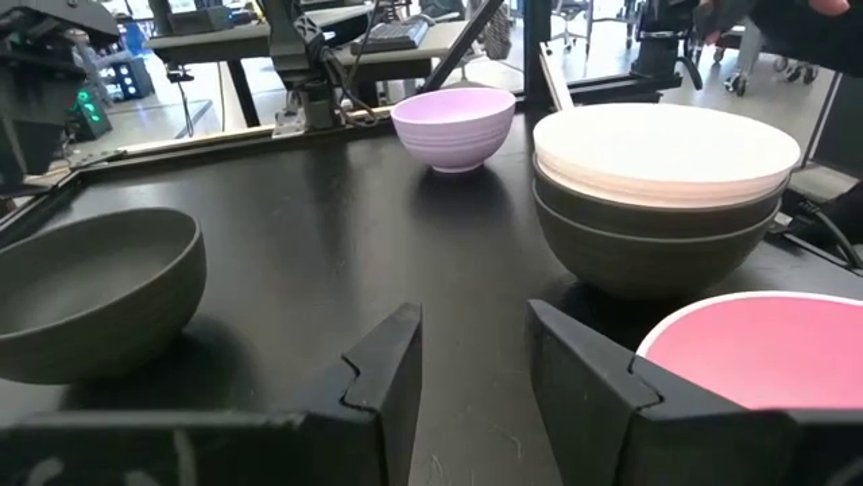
If the lavender bowl at (453, 122) is your reference, is the black bowl at (637, 267) up or down in this image? Answer: down
Does the lavender bowl at (453, 122) have a width larger than 30 cm? Answer: no
To get the lavender bowl at (453, 122) to the darker bowl at (103, 278), which way does it have to go in the frame: down or up? Answer: down
Which way, left or right, should the darker bowl at (103, 278) be dragged across the image to reach the black bowl at (637, 267)? Answer: right
In the photo, is the lavender bowl at (453, 122) further right or further left than the black bowl at (637, 267)? Answer: left
